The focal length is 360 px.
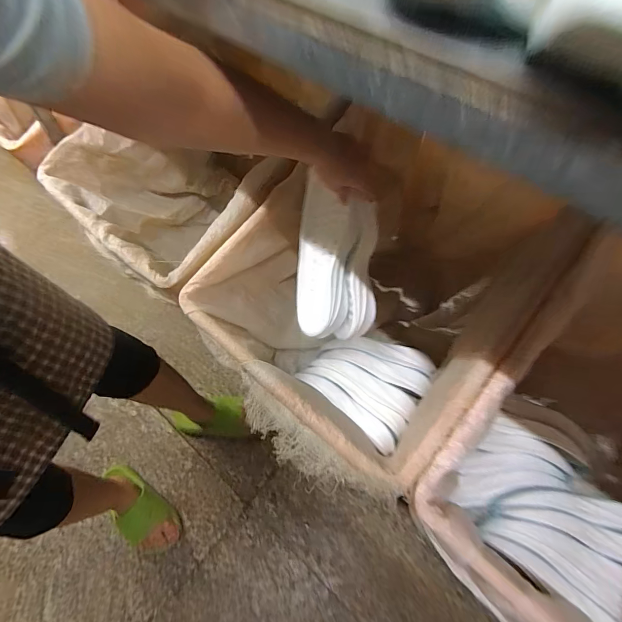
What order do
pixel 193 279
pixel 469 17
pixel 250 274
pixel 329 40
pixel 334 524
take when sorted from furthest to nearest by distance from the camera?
pixel 334 524, pixel 250 274, pixel 193 279, pixel 329 40, pixel 469 17

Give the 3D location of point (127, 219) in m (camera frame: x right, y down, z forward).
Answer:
(-0.431, -0.216, 0.853)

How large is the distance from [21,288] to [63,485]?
1.232ft

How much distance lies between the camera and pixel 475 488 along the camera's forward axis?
0.730 metres

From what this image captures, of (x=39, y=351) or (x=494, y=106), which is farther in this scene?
(x=39, y=351)

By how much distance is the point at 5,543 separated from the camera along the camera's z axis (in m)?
0.861

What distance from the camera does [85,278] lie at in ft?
4.135

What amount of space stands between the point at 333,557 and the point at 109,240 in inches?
33.66

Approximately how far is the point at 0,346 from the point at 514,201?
2.891 feet

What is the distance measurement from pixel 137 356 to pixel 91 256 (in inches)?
24.35

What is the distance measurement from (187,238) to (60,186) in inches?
12.11

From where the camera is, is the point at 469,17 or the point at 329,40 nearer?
the point at 469,17

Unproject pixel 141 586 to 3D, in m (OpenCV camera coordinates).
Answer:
(-0.383, 0.624, 0.822)

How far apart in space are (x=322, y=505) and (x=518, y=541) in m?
0.427

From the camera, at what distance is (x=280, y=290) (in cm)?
86.9

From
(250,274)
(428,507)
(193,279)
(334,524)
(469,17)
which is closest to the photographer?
(469,17)

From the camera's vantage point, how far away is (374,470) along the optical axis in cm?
48.2

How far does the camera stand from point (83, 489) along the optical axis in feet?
2.376

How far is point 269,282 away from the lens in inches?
31.85

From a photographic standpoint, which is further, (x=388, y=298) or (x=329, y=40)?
(x=388, y=298)

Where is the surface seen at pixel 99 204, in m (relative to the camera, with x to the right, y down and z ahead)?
(-0.476, -0.239, 0.817)

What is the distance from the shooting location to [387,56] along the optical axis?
189 millimetres

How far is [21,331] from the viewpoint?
1.538ft
